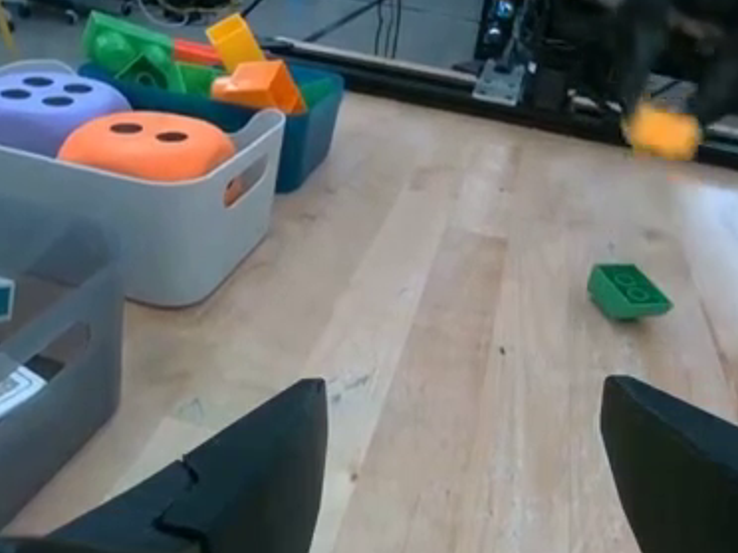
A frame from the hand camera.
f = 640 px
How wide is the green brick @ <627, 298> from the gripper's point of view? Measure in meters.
0.047 m
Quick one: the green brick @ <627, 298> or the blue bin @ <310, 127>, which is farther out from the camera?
the blue bin
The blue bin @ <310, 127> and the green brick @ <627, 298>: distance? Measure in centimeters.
26.6 cm
